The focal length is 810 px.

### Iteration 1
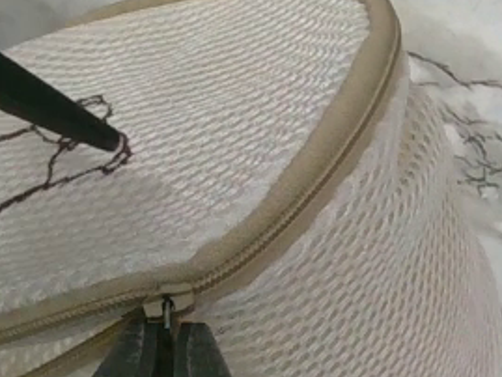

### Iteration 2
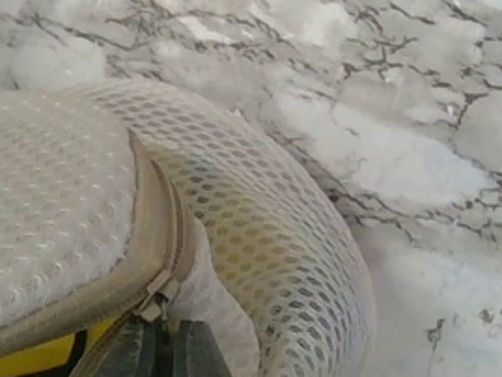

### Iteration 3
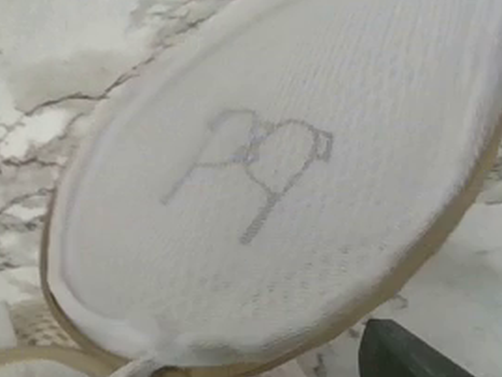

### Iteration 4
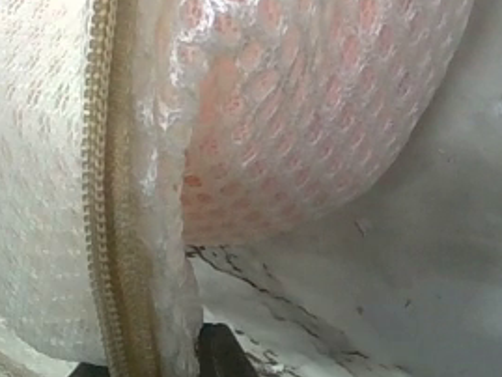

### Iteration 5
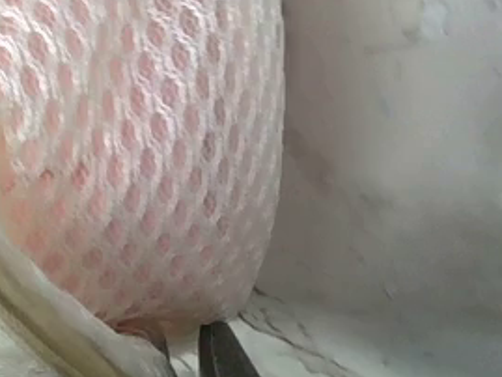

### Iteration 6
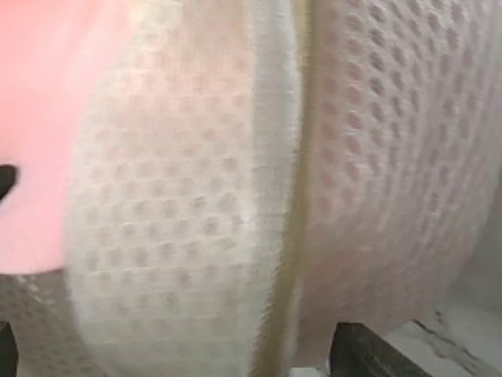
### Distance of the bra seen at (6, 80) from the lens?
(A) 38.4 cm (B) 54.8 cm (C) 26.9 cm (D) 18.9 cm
(D) 18.9 cm

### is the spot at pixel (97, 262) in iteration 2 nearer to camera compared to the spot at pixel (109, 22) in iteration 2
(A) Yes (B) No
(A) Yes

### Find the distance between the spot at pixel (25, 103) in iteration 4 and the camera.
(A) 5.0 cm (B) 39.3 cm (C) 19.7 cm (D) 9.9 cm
(D) 9.9 cm

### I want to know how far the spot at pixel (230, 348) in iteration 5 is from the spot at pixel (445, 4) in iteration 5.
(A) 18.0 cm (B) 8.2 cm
(B) 8.2 cm

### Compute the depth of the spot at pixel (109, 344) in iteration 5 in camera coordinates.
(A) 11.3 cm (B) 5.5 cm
(A) 11.3 cm

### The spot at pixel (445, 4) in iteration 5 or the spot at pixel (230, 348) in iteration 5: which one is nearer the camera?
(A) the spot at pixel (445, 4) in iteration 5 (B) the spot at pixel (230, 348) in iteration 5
(B) the spot at pixel (230, 348) in iteration 5

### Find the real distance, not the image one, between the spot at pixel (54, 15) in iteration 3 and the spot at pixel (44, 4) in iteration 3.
0.7 cm

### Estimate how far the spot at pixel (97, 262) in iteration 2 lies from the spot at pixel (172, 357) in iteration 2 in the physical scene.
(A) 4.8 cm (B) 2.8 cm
(B) 2.8 cm

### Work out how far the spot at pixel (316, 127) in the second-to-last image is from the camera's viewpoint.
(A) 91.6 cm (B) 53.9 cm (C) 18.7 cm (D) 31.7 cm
(C) 18.7 cm

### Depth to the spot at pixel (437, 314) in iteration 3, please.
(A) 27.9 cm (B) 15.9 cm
(A) 27.9 cm

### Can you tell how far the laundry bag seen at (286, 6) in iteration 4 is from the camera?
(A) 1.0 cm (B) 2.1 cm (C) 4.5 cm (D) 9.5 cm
(D) 9.5 cm

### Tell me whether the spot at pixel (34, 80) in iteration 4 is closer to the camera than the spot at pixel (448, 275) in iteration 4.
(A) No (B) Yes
(B) Yes

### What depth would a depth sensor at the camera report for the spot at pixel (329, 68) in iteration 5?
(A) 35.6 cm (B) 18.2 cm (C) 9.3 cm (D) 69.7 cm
(B) 18.2 cm

